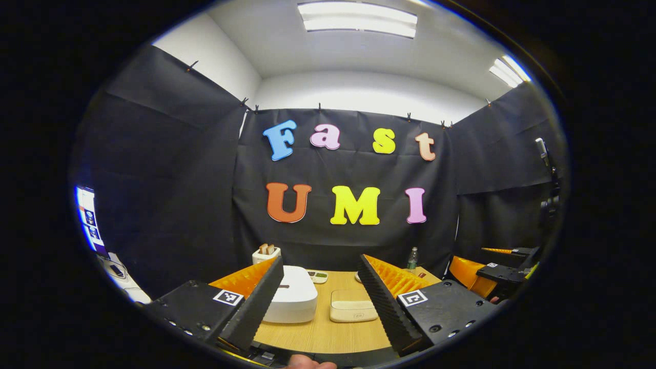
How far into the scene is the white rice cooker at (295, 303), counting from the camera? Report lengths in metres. Approximately 0.327 metres.
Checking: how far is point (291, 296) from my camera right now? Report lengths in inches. I'd say 13.8 inches.
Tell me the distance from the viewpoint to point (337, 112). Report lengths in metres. Estimated at 1.156 metres.
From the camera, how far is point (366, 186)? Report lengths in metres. 1.084 metres.
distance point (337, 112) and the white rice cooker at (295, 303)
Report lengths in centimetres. I'd say 132.3 centimetres.
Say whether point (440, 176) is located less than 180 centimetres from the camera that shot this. Yes.
